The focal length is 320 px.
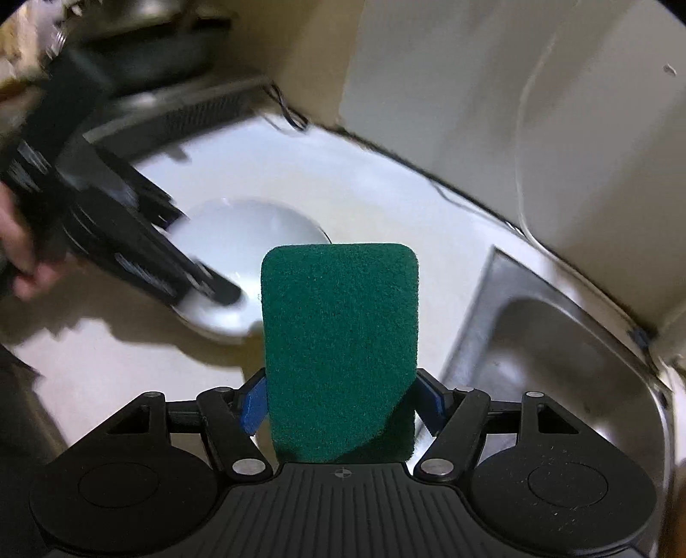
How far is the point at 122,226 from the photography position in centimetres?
12.8

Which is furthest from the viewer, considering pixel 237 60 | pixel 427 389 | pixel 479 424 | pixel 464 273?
pixel 237 60

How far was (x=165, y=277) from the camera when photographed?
15.0 centimetres

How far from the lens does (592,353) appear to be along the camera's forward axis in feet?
1.151

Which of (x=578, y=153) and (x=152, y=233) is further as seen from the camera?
(x=578, y=153)

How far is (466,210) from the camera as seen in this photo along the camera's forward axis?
1.390ft

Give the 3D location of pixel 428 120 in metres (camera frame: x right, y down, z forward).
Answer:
(0.119, -0.250, 0.395)

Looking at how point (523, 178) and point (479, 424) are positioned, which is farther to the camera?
point (523, 178)

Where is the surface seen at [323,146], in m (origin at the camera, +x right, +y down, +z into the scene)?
(-0.030, -0.228, 0.448)

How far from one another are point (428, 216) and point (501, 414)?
343mm

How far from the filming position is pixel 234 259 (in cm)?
22.5

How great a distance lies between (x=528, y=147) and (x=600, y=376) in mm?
347

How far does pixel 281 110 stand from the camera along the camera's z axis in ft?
1.610

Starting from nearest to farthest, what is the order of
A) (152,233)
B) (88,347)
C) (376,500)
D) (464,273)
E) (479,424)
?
1. (376,500)
2. (479,424)
3. (152,233)
4. (88,347)
5. (464,273)

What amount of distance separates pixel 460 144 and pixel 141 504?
47.8cm

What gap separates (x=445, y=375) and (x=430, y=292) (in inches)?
3.47

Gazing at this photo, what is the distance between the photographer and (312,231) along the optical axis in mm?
240

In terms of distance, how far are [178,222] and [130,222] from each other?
3.07 inches

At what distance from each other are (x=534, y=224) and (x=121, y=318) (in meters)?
0.511

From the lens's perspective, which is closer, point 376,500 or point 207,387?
point 376,500

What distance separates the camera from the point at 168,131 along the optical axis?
0.340 m

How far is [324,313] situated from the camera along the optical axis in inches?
4.88

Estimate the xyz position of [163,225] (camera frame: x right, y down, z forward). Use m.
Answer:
(-0.135, -0.054, 0.209)
